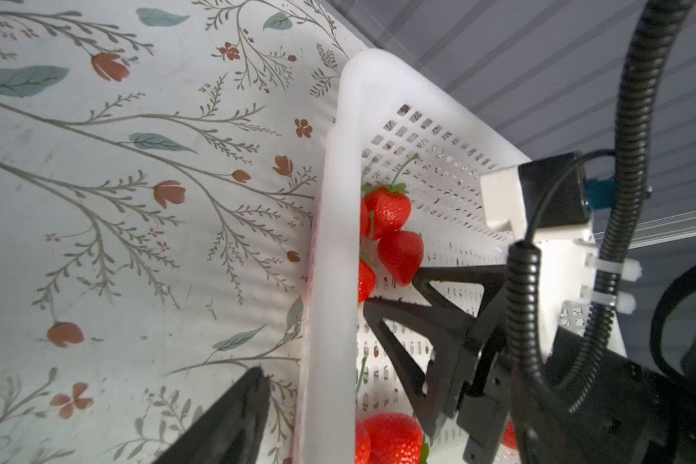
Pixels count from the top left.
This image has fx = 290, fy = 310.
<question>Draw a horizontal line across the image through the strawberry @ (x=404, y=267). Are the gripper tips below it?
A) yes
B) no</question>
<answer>A</answer>
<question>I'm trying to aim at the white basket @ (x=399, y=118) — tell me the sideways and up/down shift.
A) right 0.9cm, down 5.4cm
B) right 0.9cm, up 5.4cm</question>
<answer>B</answer>
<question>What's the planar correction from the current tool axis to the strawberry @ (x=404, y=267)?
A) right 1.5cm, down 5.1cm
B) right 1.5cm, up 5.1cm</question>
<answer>A</answer>
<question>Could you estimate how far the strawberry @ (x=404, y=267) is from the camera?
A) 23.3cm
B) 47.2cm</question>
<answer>A</answer>
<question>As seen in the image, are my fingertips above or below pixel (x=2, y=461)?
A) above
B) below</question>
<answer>A</answer>
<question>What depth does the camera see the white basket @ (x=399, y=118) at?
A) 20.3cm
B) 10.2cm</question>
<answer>A</answer>
